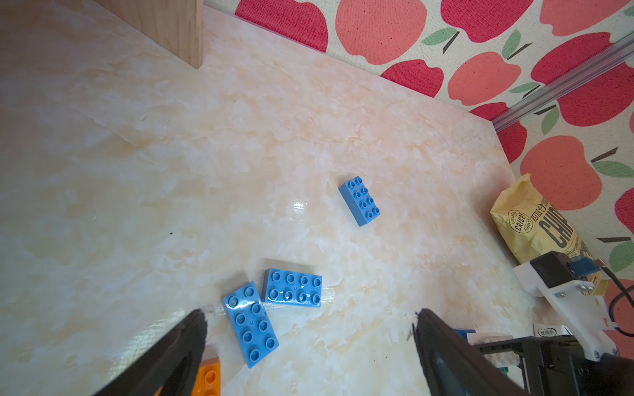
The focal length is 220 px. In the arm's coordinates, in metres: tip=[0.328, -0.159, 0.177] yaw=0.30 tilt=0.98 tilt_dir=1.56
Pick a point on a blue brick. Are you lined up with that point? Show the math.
Blue brick: at (258, 343)
Where the gripper would land if lowered straight down: (250, 312)
Error right in the image ≈ 0.011 m
Error up in the image ≈ -0.025 m
Image right, in the arm's axes = (cos(yaw), sin(yaw)) = (cos(0.30), sin(0.30)) = (0.955, 0.296)
Image up, in the arm's axes = (-sin(yaw), cos(yaw)) = (-0.296, 0.955)
Move = error right × image right + error up × image up = 0.011 × (0.955, 0.296) + (-0.025) × (-0.296, 0.955) = (0.018, -0.021) m
Goal = tip + move = (0.328, -0.159) + (0.018, -0.021) = (0.346, -0.180) m
Distance to move = √(0.018² + (-0.021)²) = 0.028 m
Lined up (within 0.02 m)? 0.028 ≥ 0.02, so no
